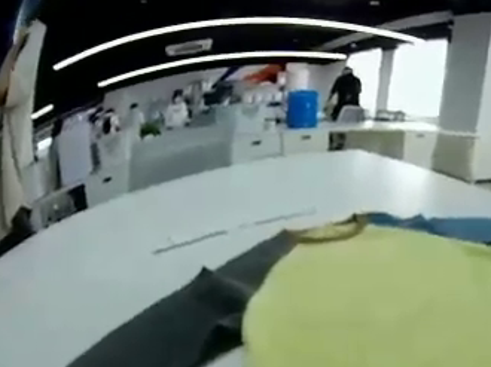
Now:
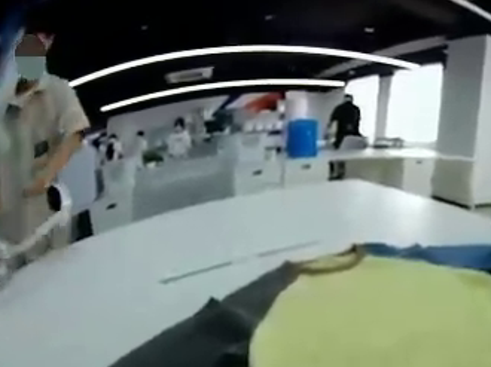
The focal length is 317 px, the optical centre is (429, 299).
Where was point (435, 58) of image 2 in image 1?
[439, 33]
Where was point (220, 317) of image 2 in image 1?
[213, 288]
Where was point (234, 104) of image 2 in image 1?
[233, 76]
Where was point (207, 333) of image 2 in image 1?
[199, 305]
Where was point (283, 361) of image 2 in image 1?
[279, 334]
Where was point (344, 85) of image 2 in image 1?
[346, 58]
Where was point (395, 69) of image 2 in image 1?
[398, 42]
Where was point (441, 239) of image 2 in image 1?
[444, 211]
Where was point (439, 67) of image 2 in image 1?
[444, 42]
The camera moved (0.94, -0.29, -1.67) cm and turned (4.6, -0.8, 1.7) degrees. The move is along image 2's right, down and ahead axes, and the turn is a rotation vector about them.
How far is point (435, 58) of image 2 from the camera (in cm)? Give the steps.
In image 1: (439, 33)
Lens distortion: too large to triangulate
Depth by eye ≈ 436.3 cm
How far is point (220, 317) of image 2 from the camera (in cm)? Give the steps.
In image 1: (213, 288)
Lens distortion: too large to triangulate
Depth by eye ≈ 31.1 cm
